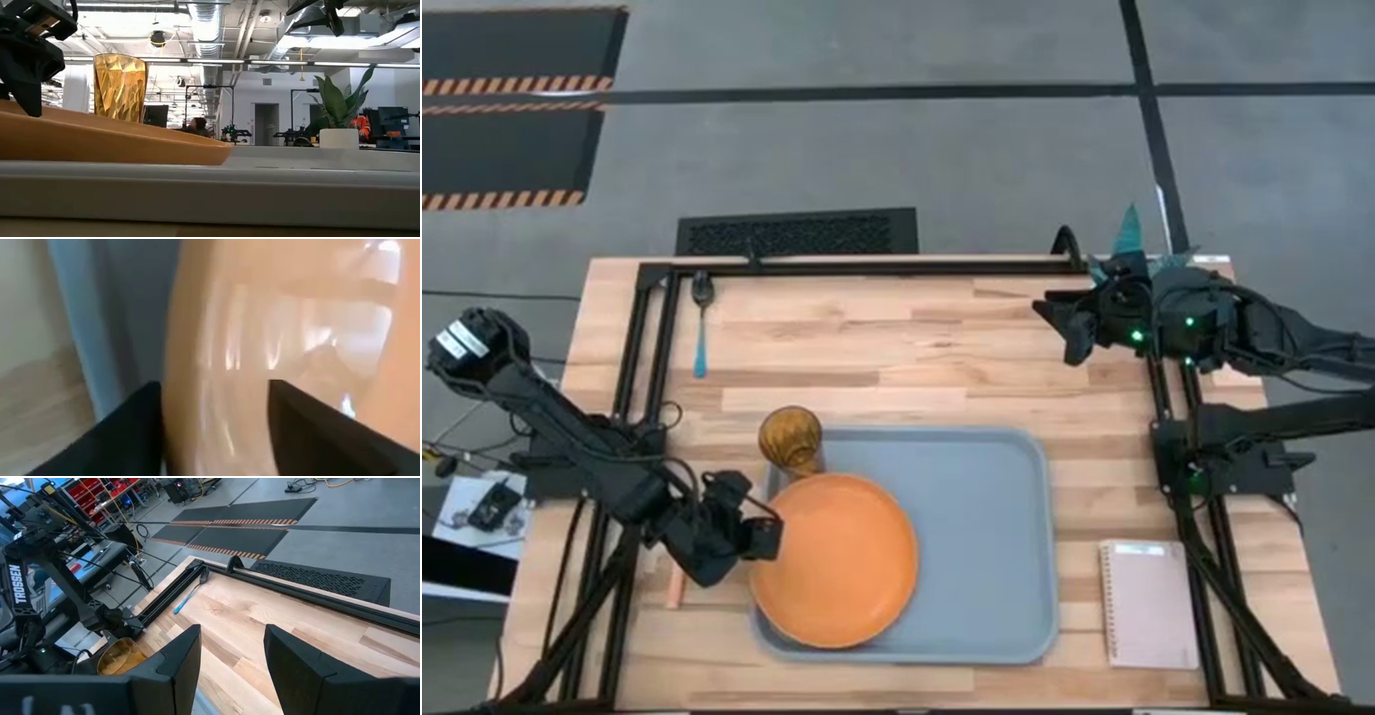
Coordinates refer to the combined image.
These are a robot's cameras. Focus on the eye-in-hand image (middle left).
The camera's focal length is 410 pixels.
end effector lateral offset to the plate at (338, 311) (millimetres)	50 right
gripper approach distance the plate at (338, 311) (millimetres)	49
